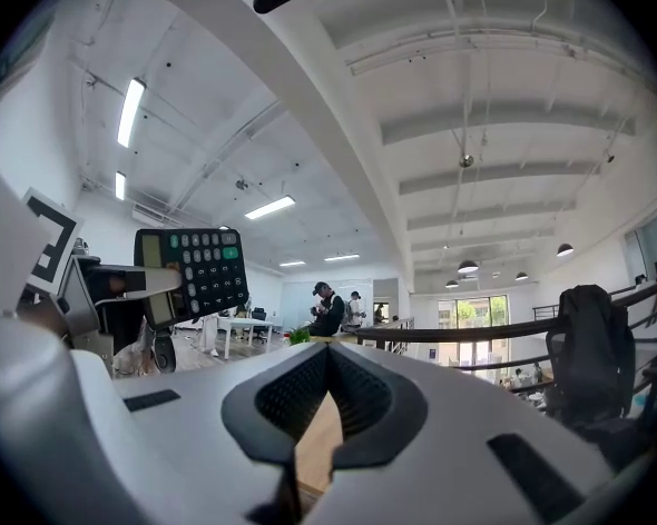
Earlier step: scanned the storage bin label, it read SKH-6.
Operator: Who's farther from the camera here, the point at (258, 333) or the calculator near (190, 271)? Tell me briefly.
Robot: the point at (258, 333)
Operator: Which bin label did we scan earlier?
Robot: SKH-6
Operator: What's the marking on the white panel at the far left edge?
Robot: Black square outlines, like a fiducial tag
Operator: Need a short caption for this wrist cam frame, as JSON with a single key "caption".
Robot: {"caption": "Fisheye gripper view of a bright white office with exposed ceiling beams"}
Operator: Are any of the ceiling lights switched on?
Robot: Yes, several are lit.
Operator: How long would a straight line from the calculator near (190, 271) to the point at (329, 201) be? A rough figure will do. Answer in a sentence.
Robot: It's about 14 ft.
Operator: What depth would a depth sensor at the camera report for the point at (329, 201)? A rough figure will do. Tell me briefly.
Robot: Approximately 14 ft.
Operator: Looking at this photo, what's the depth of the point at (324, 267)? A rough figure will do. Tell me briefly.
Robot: Roughly 24 ft.
